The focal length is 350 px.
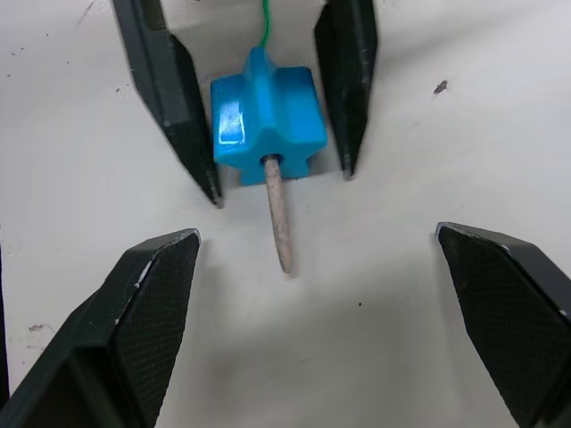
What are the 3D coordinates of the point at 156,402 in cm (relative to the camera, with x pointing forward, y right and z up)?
(7.0, -2.6, -3.9)

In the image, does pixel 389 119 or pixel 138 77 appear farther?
pixel 389 119

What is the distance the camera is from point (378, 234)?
10.8 centimetres

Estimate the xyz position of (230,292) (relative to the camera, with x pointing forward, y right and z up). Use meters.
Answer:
(0.104, -0.016, -0.024)

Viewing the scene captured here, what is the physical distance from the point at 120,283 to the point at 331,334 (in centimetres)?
5.9

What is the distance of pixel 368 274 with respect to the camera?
0.104 m

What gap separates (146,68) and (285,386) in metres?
0.093

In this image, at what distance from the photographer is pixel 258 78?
0.100 meters

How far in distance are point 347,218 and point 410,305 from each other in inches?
1.23

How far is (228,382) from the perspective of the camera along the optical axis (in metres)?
0.094

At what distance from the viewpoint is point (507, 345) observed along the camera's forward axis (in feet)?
0.233

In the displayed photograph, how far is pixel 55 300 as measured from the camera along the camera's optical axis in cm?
10.6

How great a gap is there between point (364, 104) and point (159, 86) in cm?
5.8

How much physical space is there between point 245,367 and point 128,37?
3.73 inches

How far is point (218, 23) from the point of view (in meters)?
0.141

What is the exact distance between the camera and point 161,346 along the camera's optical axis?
72 mm

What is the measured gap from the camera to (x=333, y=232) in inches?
4.28

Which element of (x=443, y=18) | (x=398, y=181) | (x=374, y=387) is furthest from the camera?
(x=443, y=18)

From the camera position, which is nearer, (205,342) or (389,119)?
(205,342)

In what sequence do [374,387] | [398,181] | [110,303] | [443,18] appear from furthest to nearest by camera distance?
1. [443,18]
2. [398,181]
3. [374,387]
4. [110,303]

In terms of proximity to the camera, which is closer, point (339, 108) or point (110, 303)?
point (110, 303)

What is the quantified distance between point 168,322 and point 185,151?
0.157ft

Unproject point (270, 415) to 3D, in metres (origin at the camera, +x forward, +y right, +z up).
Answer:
(0.091, -0.004, -0.054)
